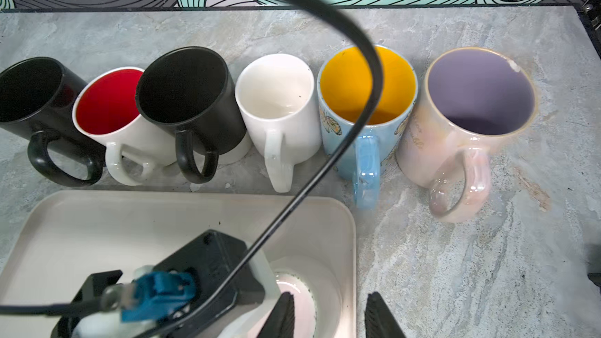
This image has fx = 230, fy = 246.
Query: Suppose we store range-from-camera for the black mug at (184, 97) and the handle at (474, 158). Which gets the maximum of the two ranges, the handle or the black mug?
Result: The black mug
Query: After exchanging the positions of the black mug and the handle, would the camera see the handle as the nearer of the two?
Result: No
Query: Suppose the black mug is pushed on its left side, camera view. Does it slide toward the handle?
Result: Yes
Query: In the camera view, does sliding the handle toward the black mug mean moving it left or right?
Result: Left
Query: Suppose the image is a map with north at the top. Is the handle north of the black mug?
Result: No
